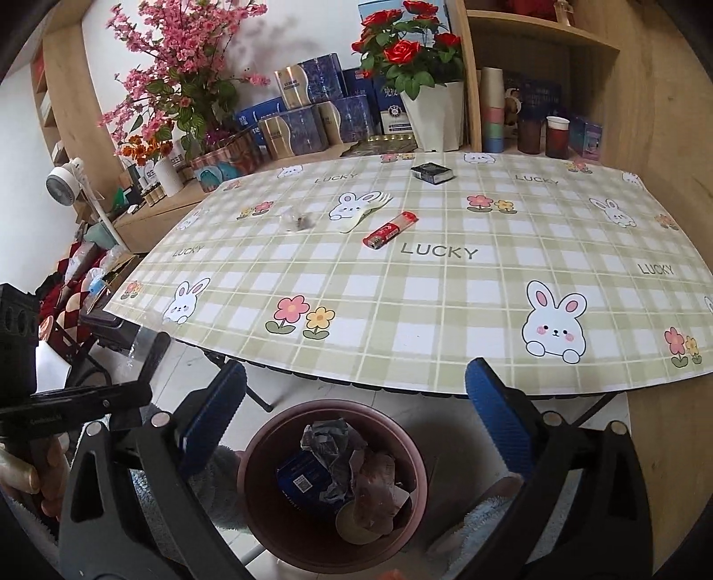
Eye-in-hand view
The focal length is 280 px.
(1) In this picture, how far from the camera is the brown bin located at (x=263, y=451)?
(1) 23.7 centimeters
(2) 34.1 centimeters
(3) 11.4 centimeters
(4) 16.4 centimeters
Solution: (2) 34.1 centimeters
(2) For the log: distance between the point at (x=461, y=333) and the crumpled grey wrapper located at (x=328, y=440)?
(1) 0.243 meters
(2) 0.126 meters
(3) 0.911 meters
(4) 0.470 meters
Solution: (1) 0.243 meters
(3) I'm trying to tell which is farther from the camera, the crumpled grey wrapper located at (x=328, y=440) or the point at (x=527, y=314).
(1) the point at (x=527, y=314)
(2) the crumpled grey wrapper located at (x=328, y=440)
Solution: (2) the crumpled grey wrapper located at (x=328, y=440)
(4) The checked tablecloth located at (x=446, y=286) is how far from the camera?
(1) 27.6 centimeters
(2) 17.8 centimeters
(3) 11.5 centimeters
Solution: (1) 27.6 centimeters
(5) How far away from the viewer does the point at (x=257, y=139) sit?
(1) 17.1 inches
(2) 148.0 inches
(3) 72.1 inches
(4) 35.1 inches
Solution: (4) 35.1 inches
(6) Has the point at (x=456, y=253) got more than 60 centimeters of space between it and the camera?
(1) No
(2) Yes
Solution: (1) No
